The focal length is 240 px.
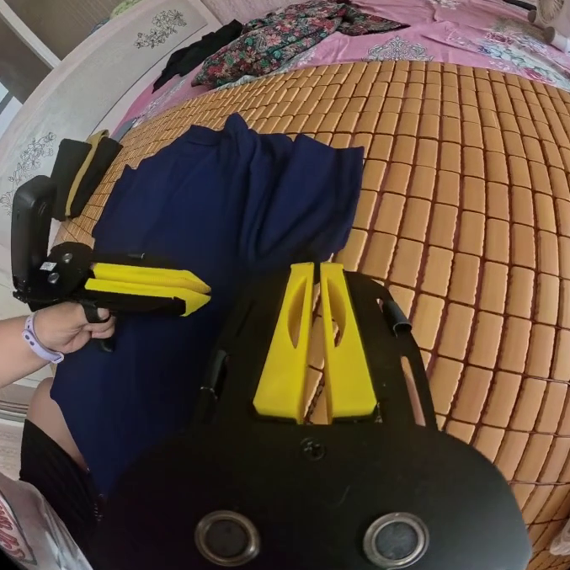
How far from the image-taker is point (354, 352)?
7.3 cm

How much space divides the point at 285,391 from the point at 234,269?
0.615 ft

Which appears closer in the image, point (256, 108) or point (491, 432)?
point (491, 432)

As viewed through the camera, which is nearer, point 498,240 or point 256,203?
point 498,240

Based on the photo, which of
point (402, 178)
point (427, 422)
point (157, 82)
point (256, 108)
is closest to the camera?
point (427, 422)

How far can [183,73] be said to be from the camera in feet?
2.592

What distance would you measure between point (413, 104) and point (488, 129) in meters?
0.098

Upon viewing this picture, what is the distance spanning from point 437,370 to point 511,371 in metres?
0.059

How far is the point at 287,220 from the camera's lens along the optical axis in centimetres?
22.2

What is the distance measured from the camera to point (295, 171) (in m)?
0.225

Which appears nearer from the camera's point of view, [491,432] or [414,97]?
[491,432]

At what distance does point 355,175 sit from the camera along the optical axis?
20.6 centimetres

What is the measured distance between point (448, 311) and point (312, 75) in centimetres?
43.1

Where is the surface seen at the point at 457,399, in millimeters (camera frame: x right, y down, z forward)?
(118, 84, 129)

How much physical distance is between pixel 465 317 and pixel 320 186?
17.5 centimetres

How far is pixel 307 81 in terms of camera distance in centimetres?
31.4

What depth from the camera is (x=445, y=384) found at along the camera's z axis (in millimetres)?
136

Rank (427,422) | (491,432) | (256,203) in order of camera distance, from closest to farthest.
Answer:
(427,422), (491,432), (256,203)

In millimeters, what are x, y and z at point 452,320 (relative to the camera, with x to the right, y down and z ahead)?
(121, 28, 146)

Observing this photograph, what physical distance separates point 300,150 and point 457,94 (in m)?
0.227

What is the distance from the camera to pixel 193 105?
503mm

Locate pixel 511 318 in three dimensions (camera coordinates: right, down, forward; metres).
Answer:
(0.165, 0.029, 0.124)

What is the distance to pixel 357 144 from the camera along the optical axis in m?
0.227
